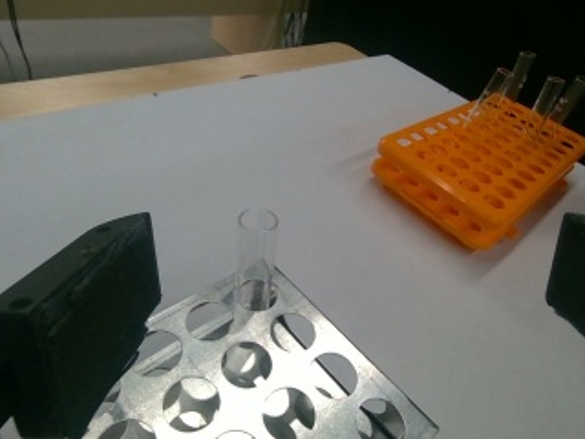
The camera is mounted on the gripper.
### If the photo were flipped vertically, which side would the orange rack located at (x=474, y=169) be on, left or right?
right

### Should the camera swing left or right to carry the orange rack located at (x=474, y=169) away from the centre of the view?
left

